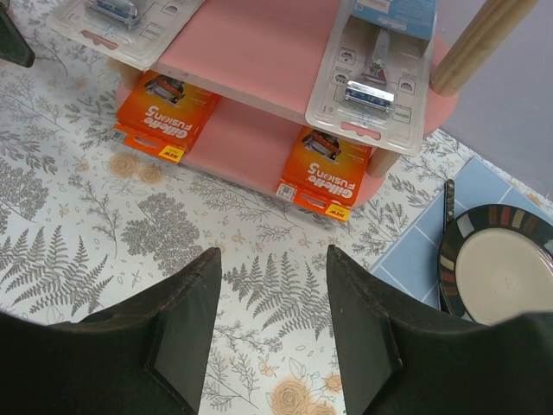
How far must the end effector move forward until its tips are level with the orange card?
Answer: 9.4 inches.
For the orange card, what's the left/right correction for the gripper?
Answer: 2.5 inches right.
